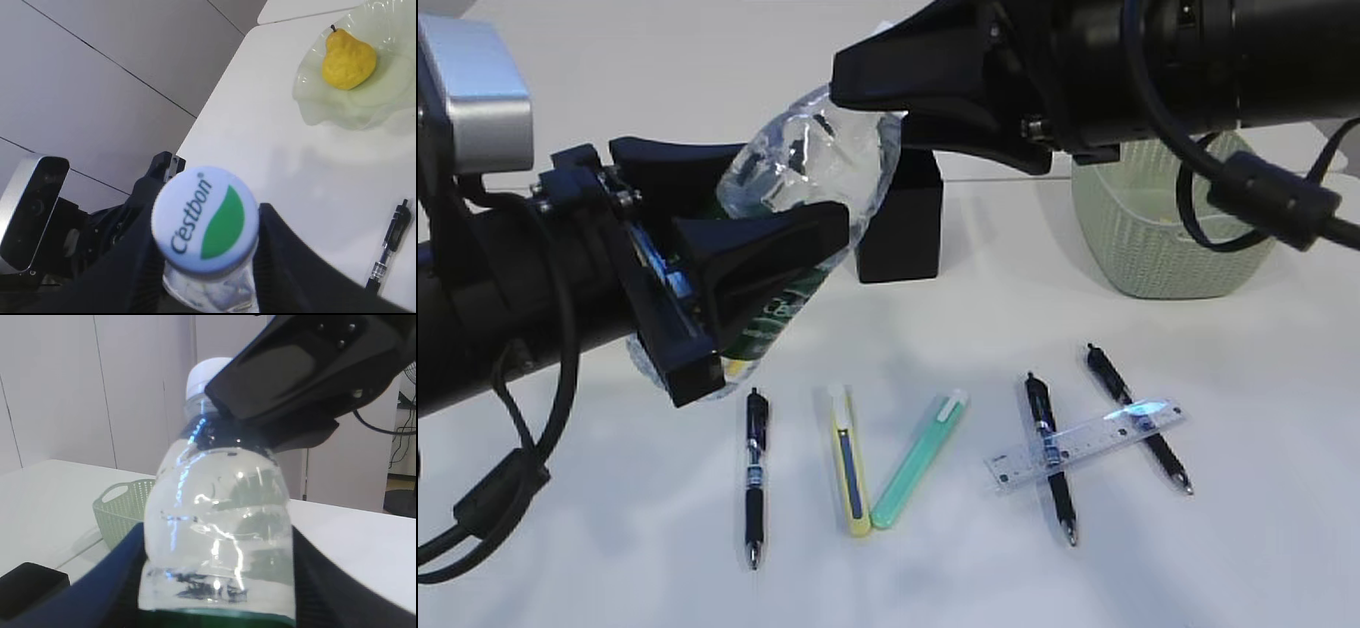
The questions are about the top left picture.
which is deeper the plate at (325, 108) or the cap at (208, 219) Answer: plate
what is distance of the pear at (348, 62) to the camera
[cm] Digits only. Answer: 46
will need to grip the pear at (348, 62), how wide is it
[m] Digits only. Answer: 0.07
